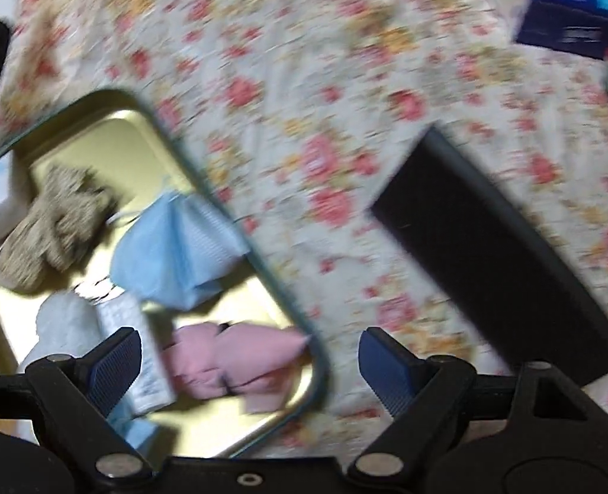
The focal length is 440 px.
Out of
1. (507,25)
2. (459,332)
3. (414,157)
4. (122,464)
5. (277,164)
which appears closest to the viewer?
(122,464)

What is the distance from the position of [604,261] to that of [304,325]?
20.8 centimetres

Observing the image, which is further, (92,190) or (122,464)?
(92,190)

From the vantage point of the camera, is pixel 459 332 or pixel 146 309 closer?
pixel 459 332

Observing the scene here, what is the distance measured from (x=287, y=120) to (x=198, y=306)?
13.7 centimetres

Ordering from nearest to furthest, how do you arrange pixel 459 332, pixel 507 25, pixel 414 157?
pixel 414 157 < pixel 459 332 < pixel 507 25

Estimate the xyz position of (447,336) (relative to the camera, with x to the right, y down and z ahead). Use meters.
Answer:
(0.083, 0.051, 0.240)

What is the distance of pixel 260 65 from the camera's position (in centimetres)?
28.5

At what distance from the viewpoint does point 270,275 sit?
0.290 m

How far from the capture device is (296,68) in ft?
0.924

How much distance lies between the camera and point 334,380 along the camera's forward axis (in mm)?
276

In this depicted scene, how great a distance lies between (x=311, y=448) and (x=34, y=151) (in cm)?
31.8

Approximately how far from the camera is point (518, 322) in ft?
0.695

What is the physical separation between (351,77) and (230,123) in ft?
0.286

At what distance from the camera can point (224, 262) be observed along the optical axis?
0.896 ft

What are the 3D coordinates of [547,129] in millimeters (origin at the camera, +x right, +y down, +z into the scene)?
(176, -80, 273)

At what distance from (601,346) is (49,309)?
319 millimetres

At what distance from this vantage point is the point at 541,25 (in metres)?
0.284

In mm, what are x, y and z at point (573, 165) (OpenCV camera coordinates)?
(191, -54, 265)

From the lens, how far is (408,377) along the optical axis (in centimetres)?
10.5

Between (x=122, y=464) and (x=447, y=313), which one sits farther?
(x=447, y=313)

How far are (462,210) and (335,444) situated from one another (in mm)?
162

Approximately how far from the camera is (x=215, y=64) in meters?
0.290
